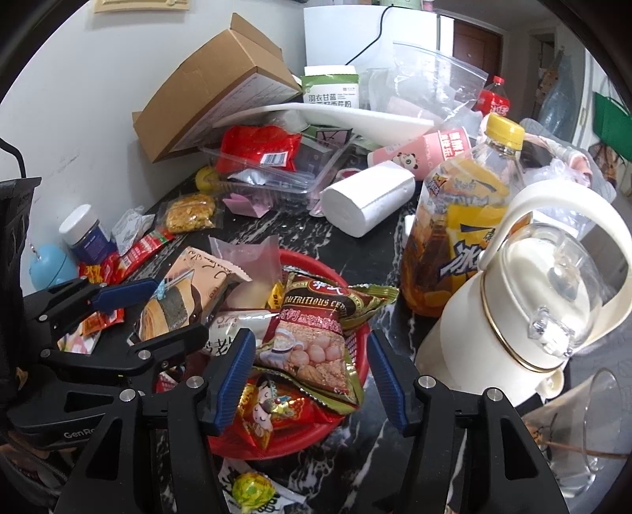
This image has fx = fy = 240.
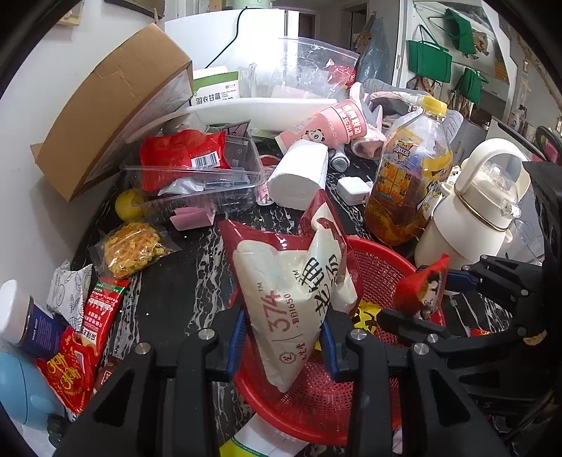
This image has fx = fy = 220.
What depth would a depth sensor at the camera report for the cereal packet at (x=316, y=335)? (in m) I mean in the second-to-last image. 0.129 meters
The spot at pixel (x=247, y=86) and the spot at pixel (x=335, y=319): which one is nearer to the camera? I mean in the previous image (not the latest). the spot at pixel (x=335, y=319)
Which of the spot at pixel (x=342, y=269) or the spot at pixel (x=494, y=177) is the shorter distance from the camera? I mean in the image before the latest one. the spot at pixel (x=494, y=177)
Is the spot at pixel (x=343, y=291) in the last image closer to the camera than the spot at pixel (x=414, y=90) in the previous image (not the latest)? yes
